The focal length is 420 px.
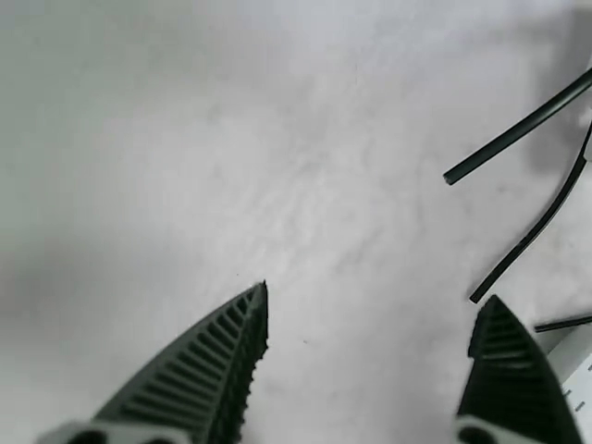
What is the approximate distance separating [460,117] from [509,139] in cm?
8.4

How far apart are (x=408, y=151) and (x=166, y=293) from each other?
0.509ft

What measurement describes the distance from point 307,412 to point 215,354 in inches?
6.73

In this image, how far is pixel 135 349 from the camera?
23.4 cm

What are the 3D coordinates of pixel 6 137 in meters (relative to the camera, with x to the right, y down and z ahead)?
(-0.151, -0.045, 0.218)

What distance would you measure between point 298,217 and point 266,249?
0.081ft

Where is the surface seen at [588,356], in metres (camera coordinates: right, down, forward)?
(0.171, 0.078, 0.244)

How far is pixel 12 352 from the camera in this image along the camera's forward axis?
23.0cm

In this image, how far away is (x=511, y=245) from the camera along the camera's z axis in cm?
24.1

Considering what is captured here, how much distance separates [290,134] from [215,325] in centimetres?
14.5

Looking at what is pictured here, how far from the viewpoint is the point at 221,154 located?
0.225 meters

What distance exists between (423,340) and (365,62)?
16.0cm

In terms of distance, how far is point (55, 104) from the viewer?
0.218 m

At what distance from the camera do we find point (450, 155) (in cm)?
23.3

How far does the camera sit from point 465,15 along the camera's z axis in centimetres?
22.6

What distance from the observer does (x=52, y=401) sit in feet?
0.768

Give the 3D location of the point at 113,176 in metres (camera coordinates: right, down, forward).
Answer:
(-0.098, -0.025, 0.223)

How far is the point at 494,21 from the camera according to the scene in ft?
0.747
